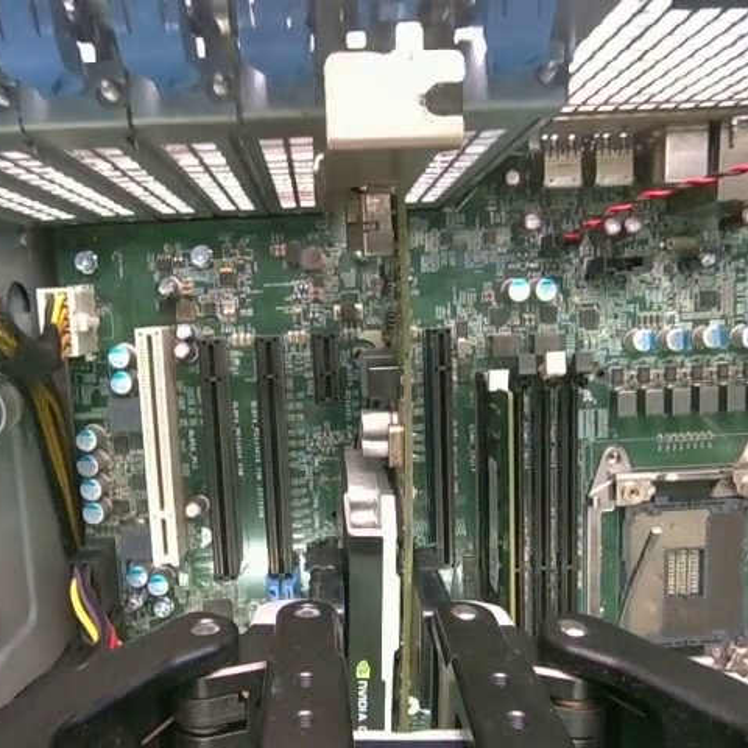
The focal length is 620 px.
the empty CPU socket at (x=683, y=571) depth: 9.4 inches
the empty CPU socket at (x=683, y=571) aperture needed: 1.7 inches
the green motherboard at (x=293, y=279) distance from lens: 8.9 inches
